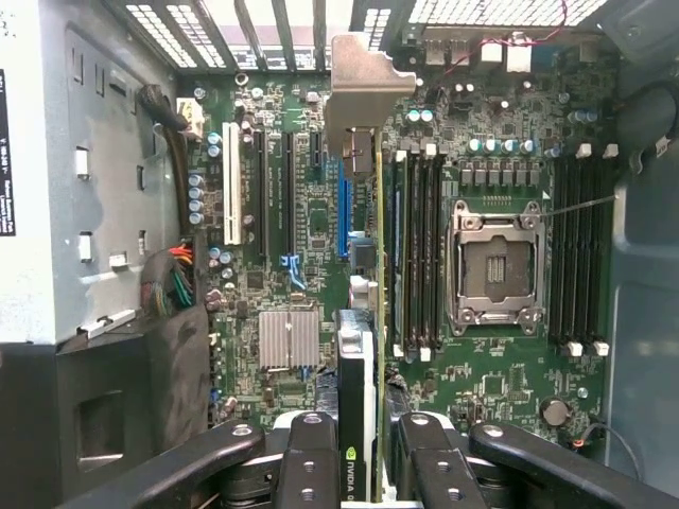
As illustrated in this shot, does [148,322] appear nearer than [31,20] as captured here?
No

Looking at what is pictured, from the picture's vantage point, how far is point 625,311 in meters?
0.308

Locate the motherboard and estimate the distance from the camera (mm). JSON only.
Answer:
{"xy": [265, 191], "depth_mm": 303}

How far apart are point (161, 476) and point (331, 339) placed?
0.240m

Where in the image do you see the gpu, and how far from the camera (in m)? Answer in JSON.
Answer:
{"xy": [357, 371], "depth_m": 0.124}

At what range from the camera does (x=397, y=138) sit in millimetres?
309

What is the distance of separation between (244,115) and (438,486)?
0.935 ft

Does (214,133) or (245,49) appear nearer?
(245,49)

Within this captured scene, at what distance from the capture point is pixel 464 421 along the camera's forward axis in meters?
0.327

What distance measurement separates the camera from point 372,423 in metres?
0.124

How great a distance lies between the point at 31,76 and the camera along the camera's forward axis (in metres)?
0.161

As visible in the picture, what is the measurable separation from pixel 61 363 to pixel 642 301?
1.146 ft

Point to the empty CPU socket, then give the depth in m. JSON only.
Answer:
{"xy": [494, 266], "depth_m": 0.316}

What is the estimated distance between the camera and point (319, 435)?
0.099 m

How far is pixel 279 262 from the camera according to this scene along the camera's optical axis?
309 millimetres

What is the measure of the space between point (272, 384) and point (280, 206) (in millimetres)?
136

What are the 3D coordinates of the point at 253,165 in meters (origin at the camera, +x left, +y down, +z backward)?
(0.063, -0.069, -0.306)

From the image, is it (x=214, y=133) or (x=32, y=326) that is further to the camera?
(x=214, y=133)

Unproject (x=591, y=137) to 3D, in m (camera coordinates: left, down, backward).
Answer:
(-0.191, -0.092, -0.312)

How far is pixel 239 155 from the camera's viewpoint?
30.4 centimetres
